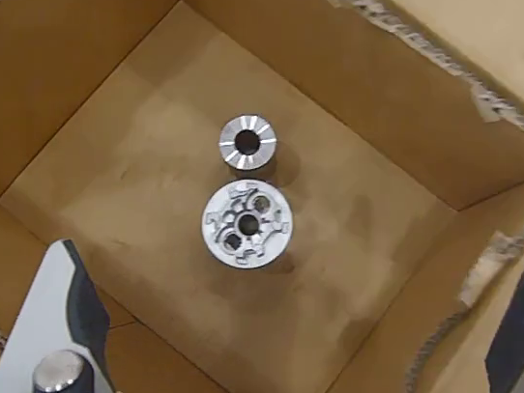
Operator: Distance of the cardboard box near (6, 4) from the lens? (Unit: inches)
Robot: 9.8
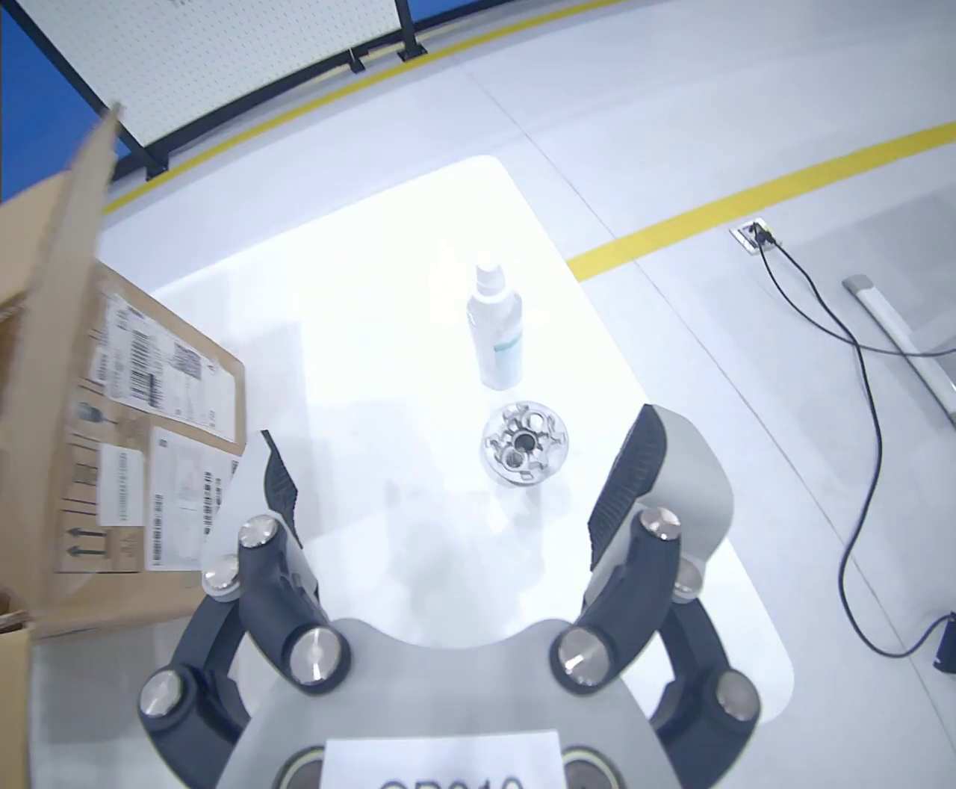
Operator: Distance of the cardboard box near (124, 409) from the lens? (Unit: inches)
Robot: 8.9
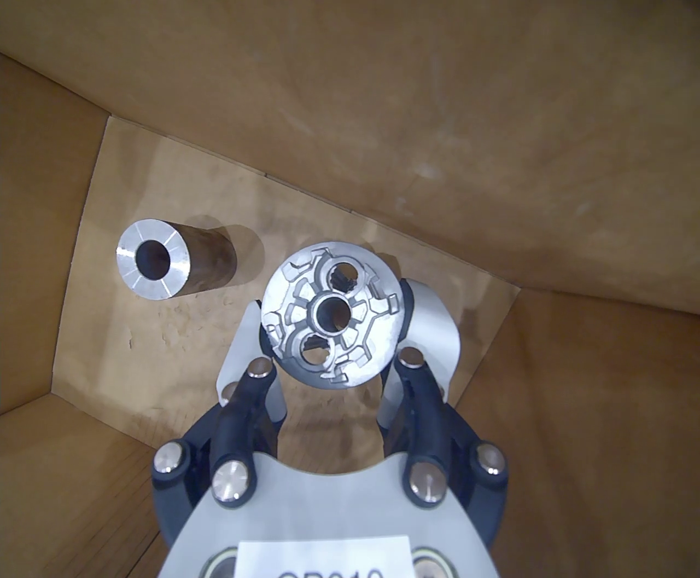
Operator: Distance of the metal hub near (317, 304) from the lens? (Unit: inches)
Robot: 3.9
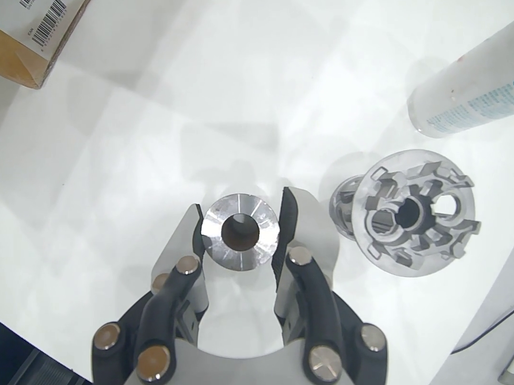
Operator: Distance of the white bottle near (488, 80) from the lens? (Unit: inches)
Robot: 3.5
